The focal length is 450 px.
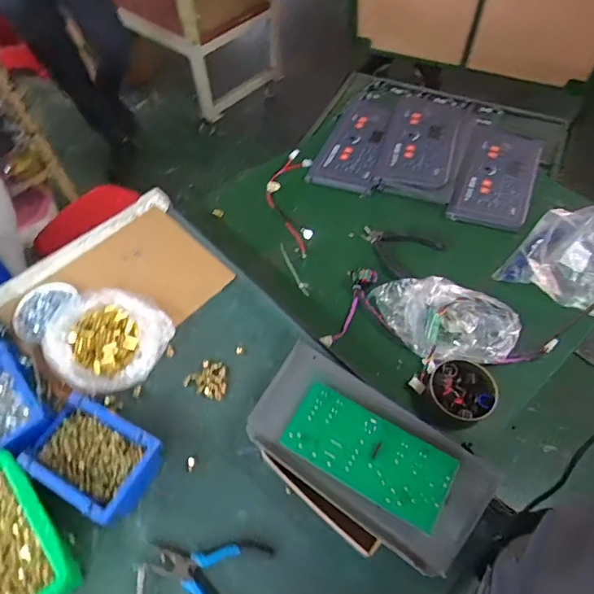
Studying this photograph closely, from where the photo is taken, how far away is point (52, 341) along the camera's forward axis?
0.642 m

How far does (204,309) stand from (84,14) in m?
1.805

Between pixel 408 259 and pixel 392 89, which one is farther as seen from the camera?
pixel 392 89

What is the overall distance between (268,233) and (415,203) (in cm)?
30.6

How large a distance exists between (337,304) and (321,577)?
41.7 cm

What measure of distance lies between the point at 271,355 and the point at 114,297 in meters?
0.269

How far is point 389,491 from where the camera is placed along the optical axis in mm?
515

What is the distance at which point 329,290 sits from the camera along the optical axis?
0.811m

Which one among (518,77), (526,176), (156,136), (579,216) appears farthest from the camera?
(156,136)

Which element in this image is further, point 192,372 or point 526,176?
point 526,176

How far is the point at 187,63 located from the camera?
202.8cm

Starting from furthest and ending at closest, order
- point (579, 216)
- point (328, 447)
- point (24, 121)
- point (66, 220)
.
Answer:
point (24, 121), point (66, 220), point (579, 216), point (328, 447)

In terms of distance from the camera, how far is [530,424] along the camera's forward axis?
1352 millimetres

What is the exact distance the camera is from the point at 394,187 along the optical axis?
934mm

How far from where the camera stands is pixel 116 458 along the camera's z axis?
57.4 cm

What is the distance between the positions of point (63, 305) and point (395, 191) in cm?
65.4

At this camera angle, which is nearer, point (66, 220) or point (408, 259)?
point (408, 259)

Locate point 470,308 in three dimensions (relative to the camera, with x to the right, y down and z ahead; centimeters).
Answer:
(29.8, 2.0, 77.5)

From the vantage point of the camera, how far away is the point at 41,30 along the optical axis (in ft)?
5.533

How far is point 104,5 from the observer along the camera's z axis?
182.3cm

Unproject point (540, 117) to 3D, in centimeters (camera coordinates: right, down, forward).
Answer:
(85.7, -63.1, 158.9)

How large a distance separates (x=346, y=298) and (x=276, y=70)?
69.37 inches

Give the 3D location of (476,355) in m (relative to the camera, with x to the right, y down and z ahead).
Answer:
(0.281, 0.092, 0.707)
